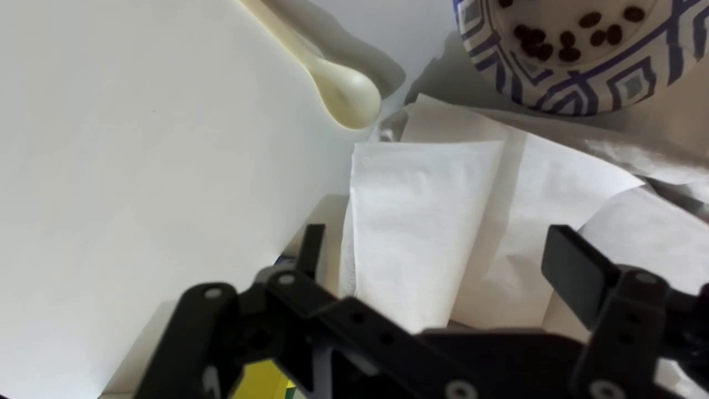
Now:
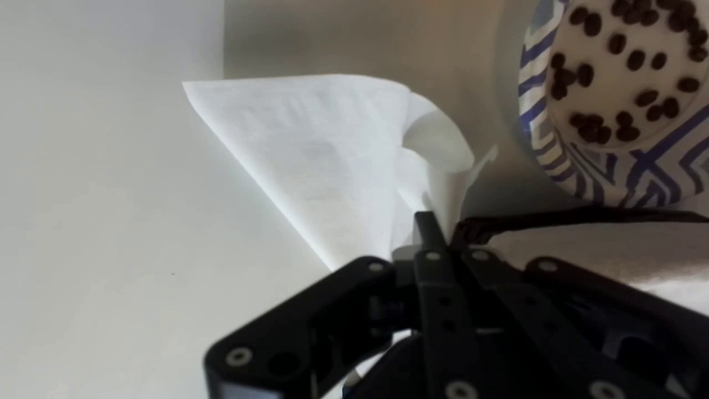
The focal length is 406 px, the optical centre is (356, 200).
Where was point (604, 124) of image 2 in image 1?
[546, 40]
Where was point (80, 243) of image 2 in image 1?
[88, 69]
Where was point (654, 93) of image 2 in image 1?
[598, 15]
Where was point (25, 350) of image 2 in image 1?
[34, 157]
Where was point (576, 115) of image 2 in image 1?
[520, 26]
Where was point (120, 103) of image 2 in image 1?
out of view
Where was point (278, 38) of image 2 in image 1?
out of view
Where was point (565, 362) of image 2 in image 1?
on the gripper
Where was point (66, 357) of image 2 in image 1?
[62, 171]
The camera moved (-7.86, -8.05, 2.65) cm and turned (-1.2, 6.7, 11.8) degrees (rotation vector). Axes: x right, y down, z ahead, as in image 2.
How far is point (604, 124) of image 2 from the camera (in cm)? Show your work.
Match in image 1: (546, 40)
Lens distortion: small
With the camera's turn undone = (546, 40) rotated by (1.2, -6.7, -11.8) degrees = (457, 7)
Parallax in x = 457 - 604 = -147 px
Pixels from centre = 457 - 356 = 101 px
Depth = (focal length × move right - pixels from centre × move ahead) / parallax = (406 × (-7.86) - 101 × 2.65) / (-147) = (-3191.16 - 267.65) / (-147) = -3458.81 / (-147) = 23.5 cm
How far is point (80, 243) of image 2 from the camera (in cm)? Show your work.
Match in image 1: (88, 69)
Lens distortion: small
With the camera's turn undone = (88, 69) rotated by (1.2, -6.7, -11.8) degrees = (-13, 115)
Parallax in y = 115 - 243 = -128 px
Pixels from centre = 115 - 200 = -85 px
Depth = (focal length × move down - pixels from centre × move ahead) / parallax = (406 × (-8.05) - (-85) × 2.65) / (-128) = (-3268.3 - (-225.25)) / (-128) = -3043.05 / (-128) = 23.8 cm
